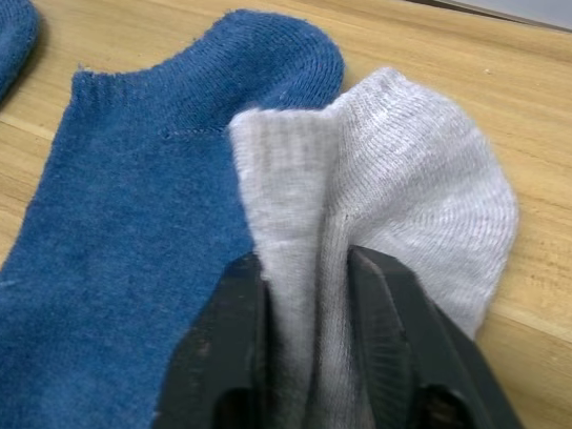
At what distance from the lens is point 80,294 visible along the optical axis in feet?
0.350

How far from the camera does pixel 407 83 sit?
12.1 cm

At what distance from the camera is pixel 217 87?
134 millimetres

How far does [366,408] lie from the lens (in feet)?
0.279

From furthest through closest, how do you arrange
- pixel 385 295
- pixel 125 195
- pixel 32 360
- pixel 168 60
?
pixel 168 60
pixel 125 195
pixel 32 360
pixel 385 295

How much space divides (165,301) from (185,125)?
58 mm

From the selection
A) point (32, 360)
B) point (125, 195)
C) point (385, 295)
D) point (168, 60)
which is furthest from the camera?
point (168, 60)

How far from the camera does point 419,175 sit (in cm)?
10.9

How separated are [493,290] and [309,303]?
0.053 metres

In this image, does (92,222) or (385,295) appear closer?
(385,295)

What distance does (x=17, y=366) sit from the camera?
0.324 feet

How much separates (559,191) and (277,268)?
92mm

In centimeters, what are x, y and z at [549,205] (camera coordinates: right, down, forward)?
(7.6, -0.3, 12.0)

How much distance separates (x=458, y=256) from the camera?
10.6 cm

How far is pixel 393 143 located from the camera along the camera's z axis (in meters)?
0.110

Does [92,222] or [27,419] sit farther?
[92,222]

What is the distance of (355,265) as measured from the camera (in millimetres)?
88

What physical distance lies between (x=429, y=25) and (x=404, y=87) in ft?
0.181

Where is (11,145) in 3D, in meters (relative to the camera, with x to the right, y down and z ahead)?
(-0.102, -0.026, 0.148)

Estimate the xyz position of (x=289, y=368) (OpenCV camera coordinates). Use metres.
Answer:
(0.001, 0.031, 0.082)

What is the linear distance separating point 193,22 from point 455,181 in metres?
0.125

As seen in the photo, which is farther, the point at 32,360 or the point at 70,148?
the point at 70,148

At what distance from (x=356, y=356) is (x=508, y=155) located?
83 mm
